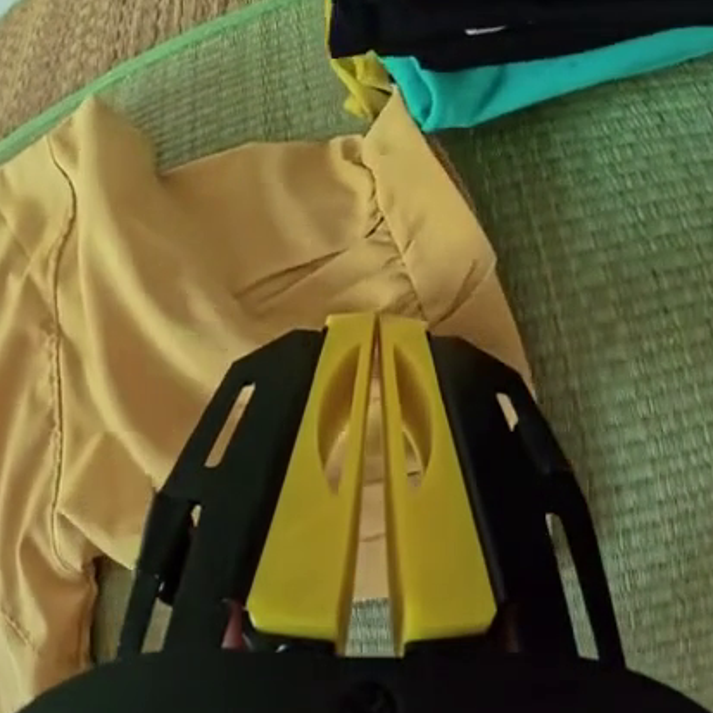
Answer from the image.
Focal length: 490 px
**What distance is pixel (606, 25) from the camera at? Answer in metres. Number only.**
0.135

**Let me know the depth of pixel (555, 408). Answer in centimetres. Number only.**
18.6

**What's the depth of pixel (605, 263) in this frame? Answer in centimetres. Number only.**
19.0

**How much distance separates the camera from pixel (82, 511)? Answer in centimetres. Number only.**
23.8

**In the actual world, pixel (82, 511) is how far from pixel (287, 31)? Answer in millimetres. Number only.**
321

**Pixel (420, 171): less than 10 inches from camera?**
Yes

